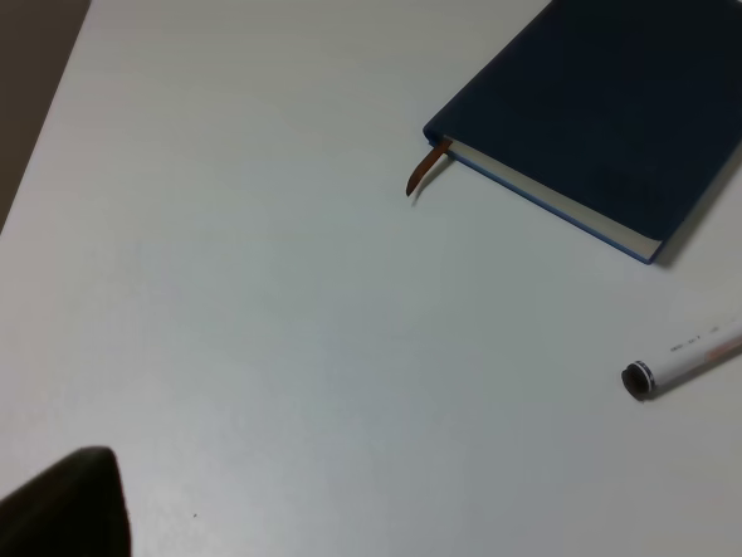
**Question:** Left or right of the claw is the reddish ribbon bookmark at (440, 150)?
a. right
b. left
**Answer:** a

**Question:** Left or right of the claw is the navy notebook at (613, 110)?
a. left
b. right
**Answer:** b

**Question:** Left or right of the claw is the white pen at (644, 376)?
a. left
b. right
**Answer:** b

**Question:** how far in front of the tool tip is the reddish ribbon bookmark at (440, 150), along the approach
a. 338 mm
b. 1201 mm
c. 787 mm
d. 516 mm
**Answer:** a

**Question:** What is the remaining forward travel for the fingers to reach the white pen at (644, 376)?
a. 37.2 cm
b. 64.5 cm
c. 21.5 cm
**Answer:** c

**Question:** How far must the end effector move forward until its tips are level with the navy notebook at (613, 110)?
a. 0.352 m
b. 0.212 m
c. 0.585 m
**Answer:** a

